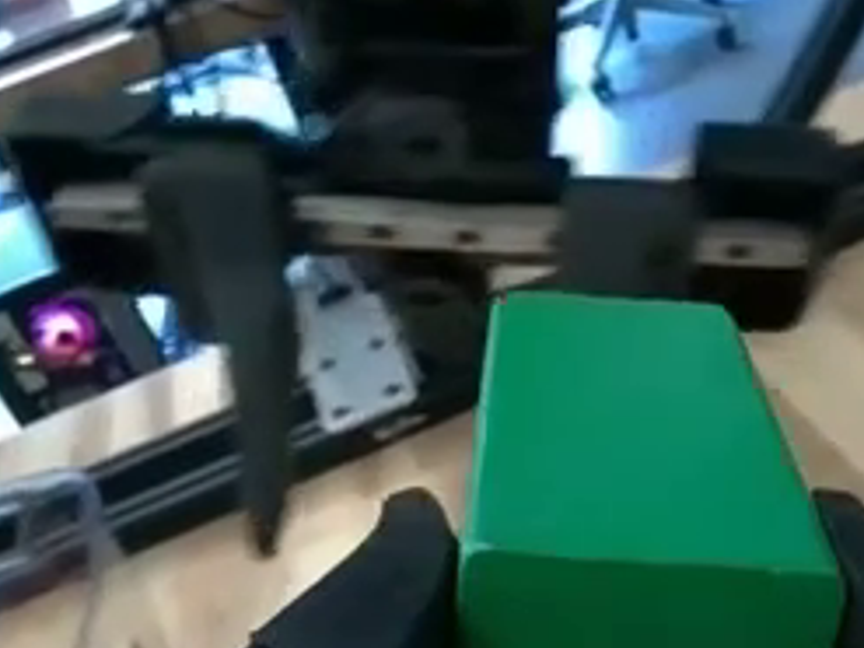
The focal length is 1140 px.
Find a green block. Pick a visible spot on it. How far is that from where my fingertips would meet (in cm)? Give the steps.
Where the fingertips would meet: pixel (616, 557), depth ~ 11.0 cm
Green block: pixel (652, 586), depth ~ 8.6 cm
Ahead = object depth - fingertip depth = 8.6 - 11.0 = -2.4 cm
Right of the fingertips ~ 0.1 cm
Down from the fingertips ~ -0.2 cm
Straight-line distance = sqrt(ahead**2 + right**2 + down**2) = sqrt((-2.4)**2 + 0.1**2 + (-0.2)**2) = 2.4 cm
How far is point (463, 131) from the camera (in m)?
0.251
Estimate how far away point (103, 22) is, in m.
1.661
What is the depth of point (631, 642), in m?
0.088
